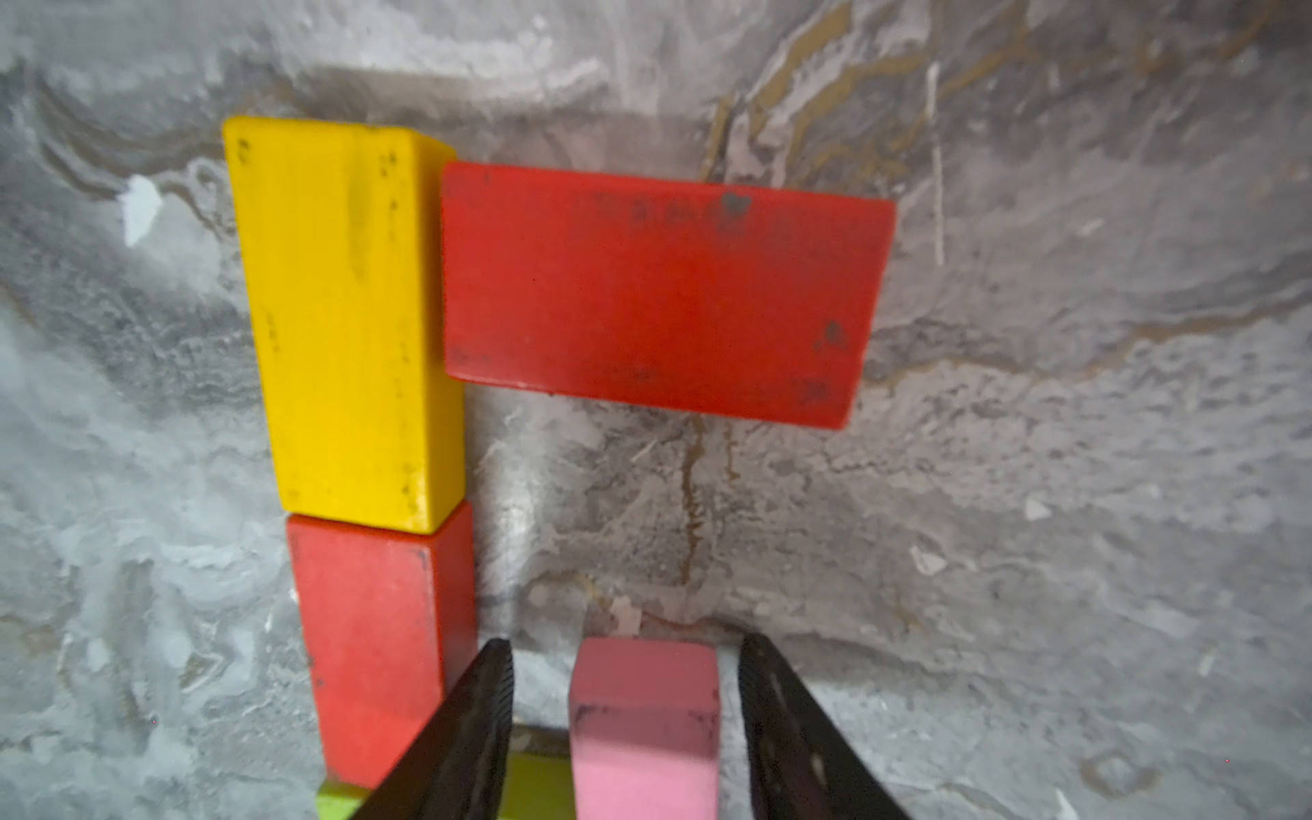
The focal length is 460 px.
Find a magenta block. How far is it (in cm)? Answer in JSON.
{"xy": [644, 687], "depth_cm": 8.6}
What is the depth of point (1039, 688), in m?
0.091
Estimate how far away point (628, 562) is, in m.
0.094
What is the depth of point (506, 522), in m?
0.094
